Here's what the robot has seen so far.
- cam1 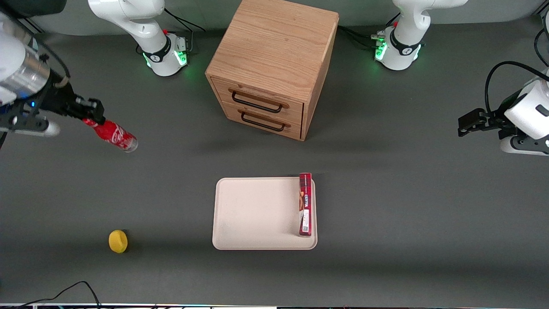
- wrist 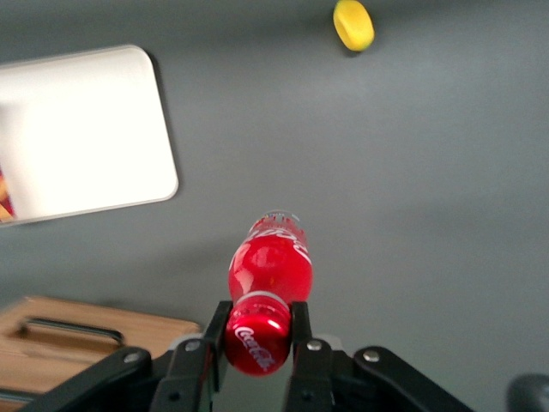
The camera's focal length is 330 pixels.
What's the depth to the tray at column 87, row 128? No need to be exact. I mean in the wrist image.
Estimated at 0.57 meters.
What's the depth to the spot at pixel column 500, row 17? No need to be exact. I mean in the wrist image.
0.54 meters or so.
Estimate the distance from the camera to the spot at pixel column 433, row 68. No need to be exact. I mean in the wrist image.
Estimated at 0.56 meters.
